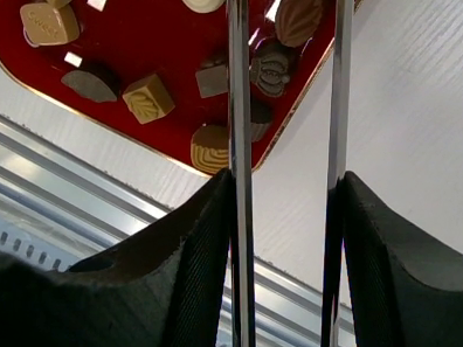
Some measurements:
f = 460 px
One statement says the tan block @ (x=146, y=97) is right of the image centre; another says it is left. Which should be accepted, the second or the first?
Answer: The second.
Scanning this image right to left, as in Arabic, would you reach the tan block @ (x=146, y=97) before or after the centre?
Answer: After.
